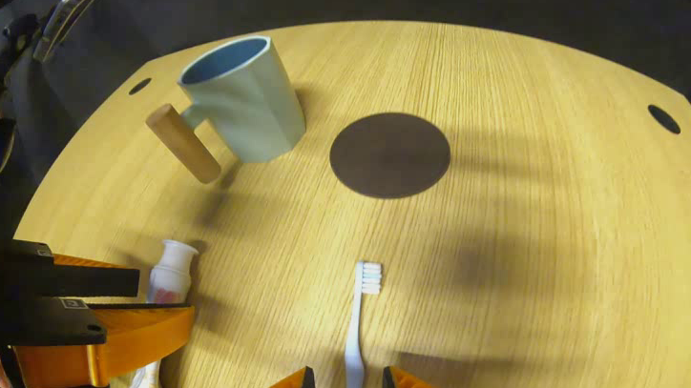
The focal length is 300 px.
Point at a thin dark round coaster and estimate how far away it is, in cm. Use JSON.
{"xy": [388, 149], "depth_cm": 22.9}
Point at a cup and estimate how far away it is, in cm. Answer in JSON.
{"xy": [236, 85], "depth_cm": 16.9}
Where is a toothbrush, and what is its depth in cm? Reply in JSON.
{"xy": [366, 285], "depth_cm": 18.8}
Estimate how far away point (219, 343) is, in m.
0.192
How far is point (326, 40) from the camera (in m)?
0.328
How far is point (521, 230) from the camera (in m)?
0.184
